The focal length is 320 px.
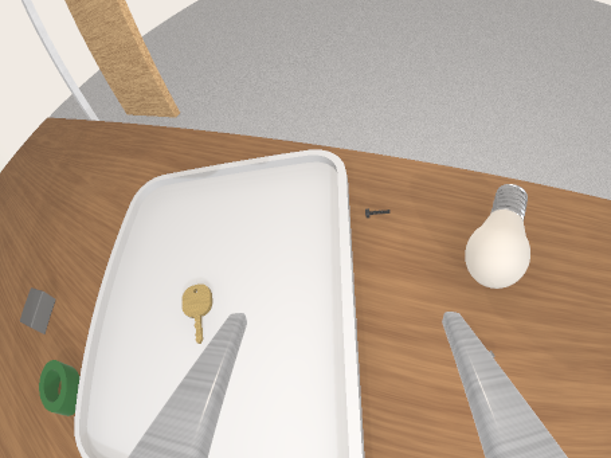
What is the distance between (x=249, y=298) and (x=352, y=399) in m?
0.105

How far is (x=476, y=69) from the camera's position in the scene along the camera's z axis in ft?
4.901

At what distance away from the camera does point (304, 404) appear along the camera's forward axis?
18.2 cm

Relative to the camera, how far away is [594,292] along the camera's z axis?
0.527 ft

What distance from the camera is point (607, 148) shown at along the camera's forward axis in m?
0.972

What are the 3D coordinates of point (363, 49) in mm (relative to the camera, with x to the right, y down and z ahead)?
(362, -1203, 1869)

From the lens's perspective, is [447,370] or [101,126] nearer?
[447,370]

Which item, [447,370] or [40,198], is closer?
[447,370]

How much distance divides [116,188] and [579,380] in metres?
0.501

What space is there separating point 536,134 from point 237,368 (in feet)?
4.980

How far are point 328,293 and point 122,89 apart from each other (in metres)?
2.398

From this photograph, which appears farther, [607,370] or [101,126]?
[101,126]

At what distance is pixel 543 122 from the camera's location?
1156 millimetres

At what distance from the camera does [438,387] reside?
169mm

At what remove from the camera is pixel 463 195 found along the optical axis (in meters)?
0.238

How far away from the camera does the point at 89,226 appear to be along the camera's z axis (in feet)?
1.113

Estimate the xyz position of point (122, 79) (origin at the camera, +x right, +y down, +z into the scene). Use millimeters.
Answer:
(-1315, -976, 1810)
